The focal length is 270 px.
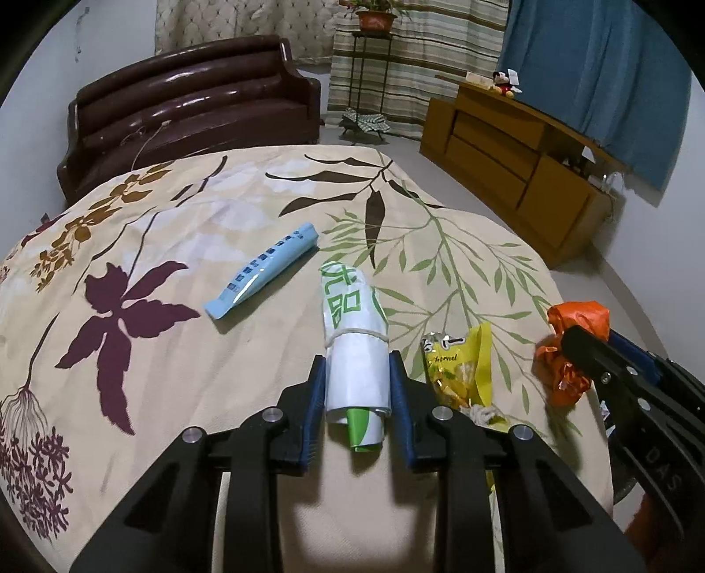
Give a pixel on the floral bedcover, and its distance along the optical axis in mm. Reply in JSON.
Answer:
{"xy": [176, 344], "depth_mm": 124}

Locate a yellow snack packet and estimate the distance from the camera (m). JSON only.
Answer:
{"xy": [463, 370], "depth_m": 0.121}

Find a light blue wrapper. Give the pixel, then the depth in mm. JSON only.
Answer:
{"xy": [265, 269], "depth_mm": 150}

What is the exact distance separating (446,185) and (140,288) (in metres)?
1.738

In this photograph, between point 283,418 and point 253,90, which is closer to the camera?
point 283,418

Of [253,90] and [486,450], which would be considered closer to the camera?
[486,450]

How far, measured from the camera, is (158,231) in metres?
0.178

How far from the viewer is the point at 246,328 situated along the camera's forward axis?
13.8cm

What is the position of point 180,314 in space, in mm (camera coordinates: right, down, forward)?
(-104, 11, 136)

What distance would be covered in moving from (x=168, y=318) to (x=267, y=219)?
106mm

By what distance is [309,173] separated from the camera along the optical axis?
0.924ft

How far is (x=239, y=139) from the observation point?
4.647ft

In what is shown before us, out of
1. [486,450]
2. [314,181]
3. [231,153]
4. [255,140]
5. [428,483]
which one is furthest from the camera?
[255,140]

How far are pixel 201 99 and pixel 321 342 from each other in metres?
2.224

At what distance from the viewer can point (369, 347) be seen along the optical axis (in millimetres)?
110

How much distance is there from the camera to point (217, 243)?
175mm

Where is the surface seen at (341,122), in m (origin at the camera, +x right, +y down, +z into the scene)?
(-0.120, -1.387, 1.835)

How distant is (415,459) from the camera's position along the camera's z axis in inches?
2.47

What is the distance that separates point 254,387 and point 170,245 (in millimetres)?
136

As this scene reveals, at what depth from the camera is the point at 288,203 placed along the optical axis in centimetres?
21.2
